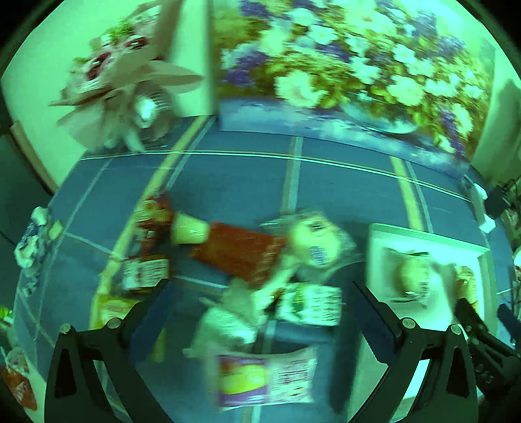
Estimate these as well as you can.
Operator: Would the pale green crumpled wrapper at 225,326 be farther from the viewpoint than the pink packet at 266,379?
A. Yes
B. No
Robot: A
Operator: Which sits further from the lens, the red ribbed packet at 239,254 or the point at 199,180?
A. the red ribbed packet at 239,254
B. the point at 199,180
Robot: B
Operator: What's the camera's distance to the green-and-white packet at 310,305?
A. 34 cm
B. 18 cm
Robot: B
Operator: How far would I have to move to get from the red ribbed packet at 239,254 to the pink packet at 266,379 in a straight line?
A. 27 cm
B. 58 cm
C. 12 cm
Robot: C
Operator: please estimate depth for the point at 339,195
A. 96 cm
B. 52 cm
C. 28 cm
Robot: C
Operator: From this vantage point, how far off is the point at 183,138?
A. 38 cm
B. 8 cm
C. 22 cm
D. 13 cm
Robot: A
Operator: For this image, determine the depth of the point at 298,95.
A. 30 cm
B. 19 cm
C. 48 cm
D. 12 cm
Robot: A
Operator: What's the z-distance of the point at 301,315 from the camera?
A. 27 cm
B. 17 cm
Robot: B
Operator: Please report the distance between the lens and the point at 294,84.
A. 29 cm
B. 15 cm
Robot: A
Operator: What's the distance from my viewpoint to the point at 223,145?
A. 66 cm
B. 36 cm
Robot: B
